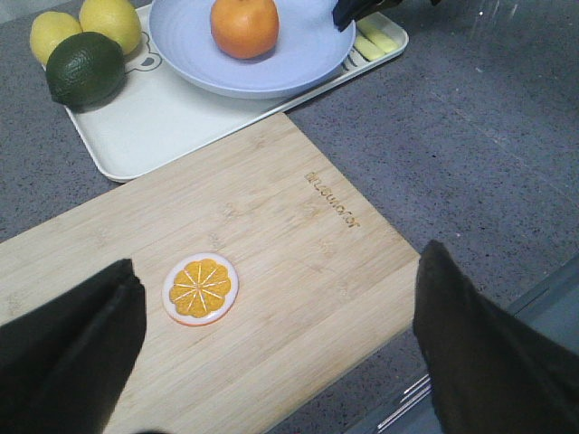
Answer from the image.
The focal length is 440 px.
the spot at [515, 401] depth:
2.9 in
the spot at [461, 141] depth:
17.3 in
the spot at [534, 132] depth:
17.4 in
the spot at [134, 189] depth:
15.5 in
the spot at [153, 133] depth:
17.8 in
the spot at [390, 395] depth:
11.9 in
